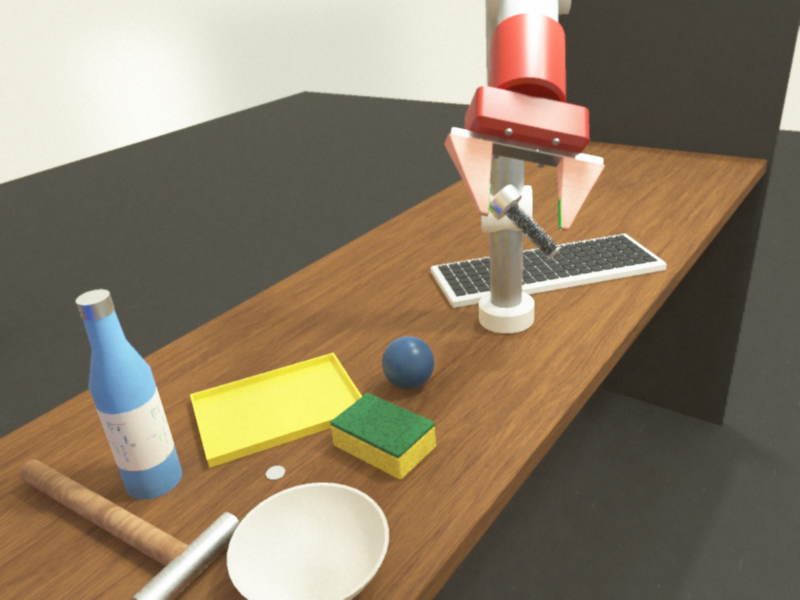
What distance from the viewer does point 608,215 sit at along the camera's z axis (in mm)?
1303

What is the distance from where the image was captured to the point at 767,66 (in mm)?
1435

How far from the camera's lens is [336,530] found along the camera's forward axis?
2.131ft

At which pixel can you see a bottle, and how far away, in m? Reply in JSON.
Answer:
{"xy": [128, 403], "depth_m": 0.662}

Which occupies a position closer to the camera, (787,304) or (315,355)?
(315,355)

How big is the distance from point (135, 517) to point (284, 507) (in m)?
0.15

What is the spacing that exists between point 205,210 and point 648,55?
276.9cm

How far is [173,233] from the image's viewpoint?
349.8 cm

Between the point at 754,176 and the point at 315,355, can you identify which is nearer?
the point at 315,355

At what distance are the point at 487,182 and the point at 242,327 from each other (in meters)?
0.66

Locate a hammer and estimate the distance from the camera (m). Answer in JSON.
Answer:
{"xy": [138, 532], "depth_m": 0.645}

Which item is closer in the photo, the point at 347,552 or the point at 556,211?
the point at 347,552

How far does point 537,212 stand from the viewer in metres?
1.34

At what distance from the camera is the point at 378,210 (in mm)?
3558

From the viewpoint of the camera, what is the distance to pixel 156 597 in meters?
0.58

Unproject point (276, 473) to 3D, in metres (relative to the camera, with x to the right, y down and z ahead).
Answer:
(-0.135, 0.190, 0.735)

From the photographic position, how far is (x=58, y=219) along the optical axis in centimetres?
383.4

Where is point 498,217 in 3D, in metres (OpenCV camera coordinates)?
(0.066, -0.055, 0.447)

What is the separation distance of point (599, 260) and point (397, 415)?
0.51m
